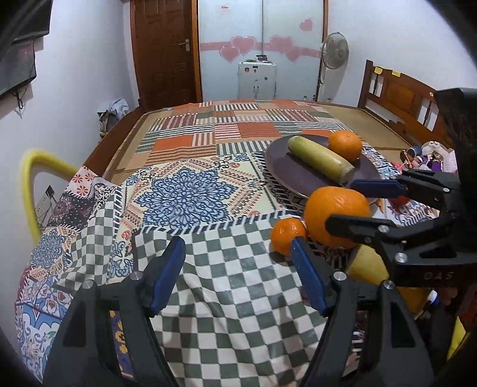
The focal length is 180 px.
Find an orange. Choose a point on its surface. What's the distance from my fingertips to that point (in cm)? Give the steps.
Where the fingertips would meet: at (239, 239), depth ~ 13.1 cm
Orange: at (287, 229), depth ~ 16.6 cm
Forward = object depth - fingertip depth = 16.6 - 13.1 = 3.5 cm
Right of the fingertips ~ 4.5 cm
Down from the fingertips ~ 0.0 cm
Distance = sqrt(forward**2 + right**2 + down**2) = sqrt(3.5**2 + 4.5**2 + 0.0**2) = 5.7 cm
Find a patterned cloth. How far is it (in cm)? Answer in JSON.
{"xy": [235, 321], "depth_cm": 12.4}
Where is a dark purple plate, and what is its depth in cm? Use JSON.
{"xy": [297, 176], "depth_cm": 25.5}
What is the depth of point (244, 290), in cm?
15.0
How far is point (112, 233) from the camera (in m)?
0.216
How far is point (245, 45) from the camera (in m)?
1.531
